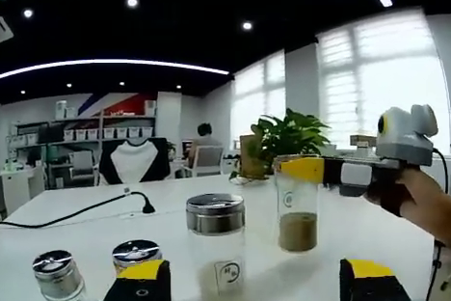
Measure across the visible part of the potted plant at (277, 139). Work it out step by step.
Actual size ~ 37.5 cm
Edge pixels: (248, 153), (320, 121)
Apparent size = sqrt((320 - 248)**2 + (153 - 121)**2) = 79 px
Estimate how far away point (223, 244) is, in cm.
16.2
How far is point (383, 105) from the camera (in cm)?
189.4
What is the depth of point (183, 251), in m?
0.310
